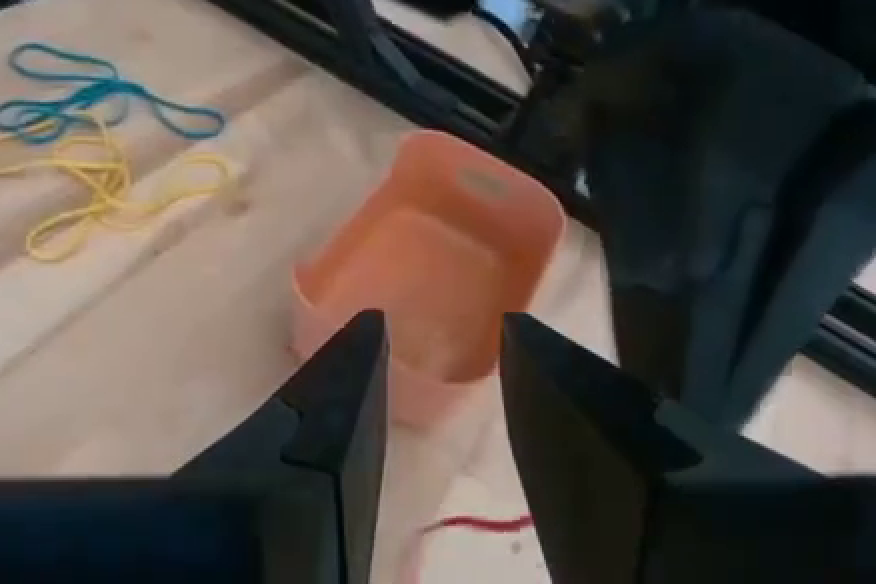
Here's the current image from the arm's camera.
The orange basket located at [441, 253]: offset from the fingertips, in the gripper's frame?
Right 1.0 in; down 3.7 in; forward 10.4 in
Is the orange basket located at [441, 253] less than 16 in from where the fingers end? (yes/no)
Yes
